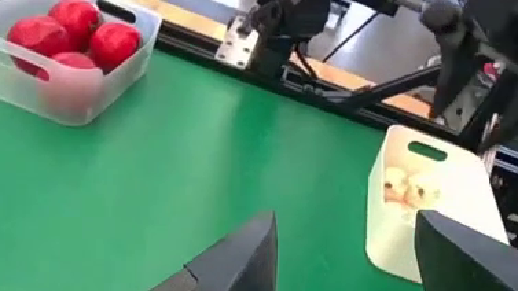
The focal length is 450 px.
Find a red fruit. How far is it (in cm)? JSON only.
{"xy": [74, 13], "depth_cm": 54.4}
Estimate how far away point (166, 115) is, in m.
0.57
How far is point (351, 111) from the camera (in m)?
0.74
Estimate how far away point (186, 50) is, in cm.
68.8
